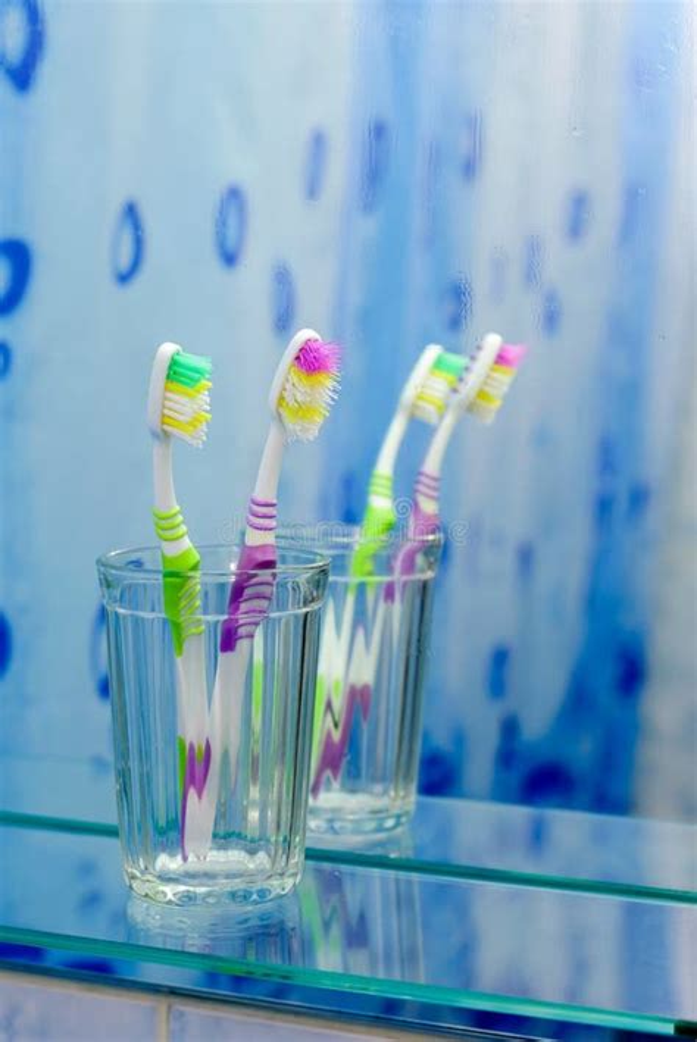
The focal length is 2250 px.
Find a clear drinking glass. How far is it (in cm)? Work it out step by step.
Pixel: (212, 731)
Edge pixels: (209, 901), (215, 548)
Span in the image = sqrt((215 - 209)^2 + (901 - 548)^2) = 353 px
True span: about 11.2 cm
Distance = focal length * true span / span in the image = 2250 * 11.2 / 353 = 71.4 cm
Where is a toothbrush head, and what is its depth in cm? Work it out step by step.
Pixel: (305, 385)
Edge pixels: (294, 440), (315, 332)
Span in the image = sqrt((315 - 294)^2 + (440 - 332)^2) = 110 px
True span: about 3.5 cm
Distance = focal length * true span / span in the image = 2250 * 3.5 / 110 = 71.6 cm
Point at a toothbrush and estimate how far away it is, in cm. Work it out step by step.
Pixel: (183, 565)
Edge pixels: (174, 344), (196, 851)
Span in the image = sqrt((196 - 174)^2 + (851 - 344)^2) = 507 px
True span: about 16.1 cm
Distance = focal length * true span / span in the image = 2250 * 16.1 / 507 = 71.4 cm
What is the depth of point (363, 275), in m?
0.836
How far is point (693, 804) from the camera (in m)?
0.801
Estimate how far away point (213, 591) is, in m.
0.710
